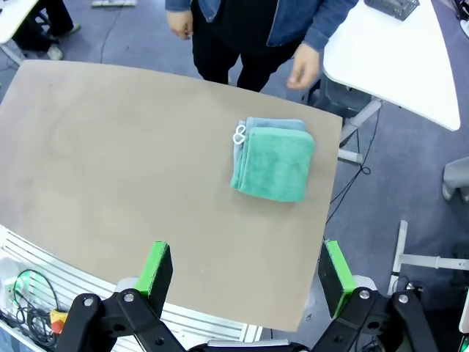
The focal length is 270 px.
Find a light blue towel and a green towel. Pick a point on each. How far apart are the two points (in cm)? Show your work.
Light blue towel: at (286, 124), depth: about 67.8 cm
Green towel: at (272, 169), depth: about 60.5 cm
Offset across the image: about 13.0 cm
Depth offset = 67.8 - 60.5 = 7.3 cm
Distance = sqrt(offset across the image^2 + depth offset^2) = sqrt(13.0^2 + 7.3^2) = 14.9 cm
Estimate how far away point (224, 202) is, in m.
0.653
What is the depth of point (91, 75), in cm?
71.4
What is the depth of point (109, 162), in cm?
66.3
